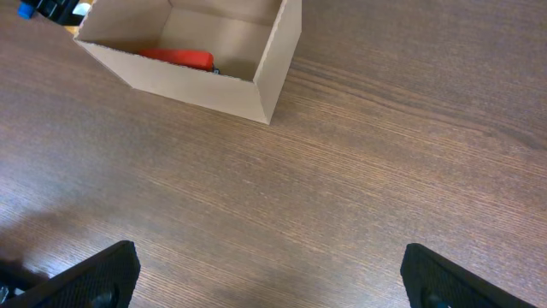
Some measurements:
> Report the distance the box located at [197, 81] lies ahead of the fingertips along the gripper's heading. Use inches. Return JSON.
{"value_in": 8.1}
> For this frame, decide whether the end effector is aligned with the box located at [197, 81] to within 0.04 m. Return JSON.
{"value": false}
